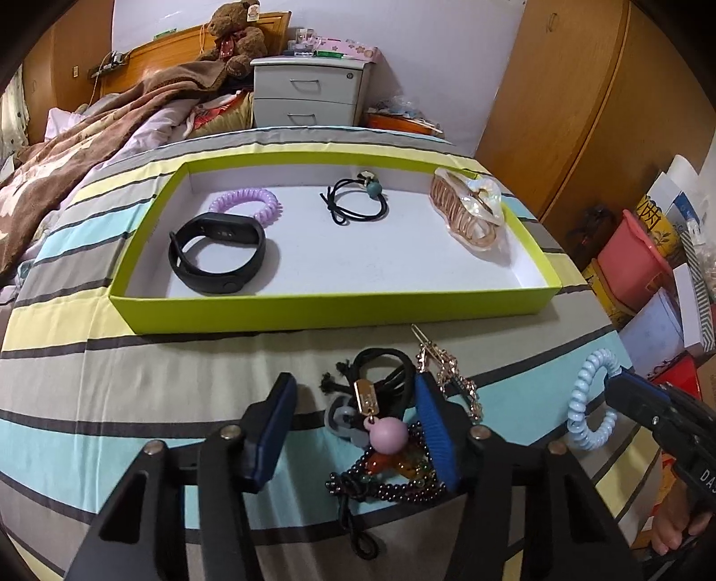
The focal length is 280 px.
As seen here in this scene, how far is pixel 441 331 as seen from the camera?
0.511 feet

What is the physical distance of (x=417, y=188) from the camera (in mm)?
240

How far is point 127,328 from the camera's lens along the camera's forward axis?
12.2 cm

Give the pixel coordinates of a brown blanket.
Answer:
(90,133)

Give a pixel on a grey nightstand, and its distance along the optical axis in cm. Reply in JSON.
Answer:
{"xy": [309, 90], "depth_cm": 72.5}

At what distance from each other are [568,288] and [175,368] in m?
0.32

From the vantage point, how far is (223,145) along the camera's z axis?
0.883 feet

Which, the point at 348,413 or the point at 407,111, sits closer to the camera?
the point at 348,413

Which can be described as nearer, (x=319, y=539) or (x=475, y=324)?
(x=319, y=539)

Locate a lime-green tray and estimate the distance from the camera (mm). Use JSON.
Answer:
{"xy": [331, 308], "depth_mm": 126}

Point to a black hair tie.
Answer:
(358, 204)

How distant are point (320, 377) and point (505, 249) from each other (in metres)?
0.19

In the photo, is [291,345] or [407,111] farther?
[407,111]

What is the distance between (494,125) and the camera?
37.32 inches

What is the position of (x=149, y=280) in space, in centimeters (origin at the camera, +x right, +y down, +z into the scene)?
(-12.7, -1.7, 13.7)

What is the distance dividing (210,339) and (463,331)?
146 mm

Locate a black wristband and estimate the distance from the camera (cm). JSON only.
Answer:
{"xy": [217, 252], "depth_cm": 16.2}

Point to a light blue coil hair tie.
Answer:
(590, 402)

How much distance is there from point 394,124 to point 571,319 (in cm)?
114.9

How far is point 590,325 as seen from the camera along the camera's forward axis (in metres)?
0.18

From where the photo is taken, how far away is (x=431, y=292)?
0.13m

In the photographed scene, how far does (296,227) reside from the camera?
18.6 cm

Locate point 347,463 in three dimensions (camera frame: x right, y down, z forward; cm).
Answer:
(-0.3, 6.8, 10.7)
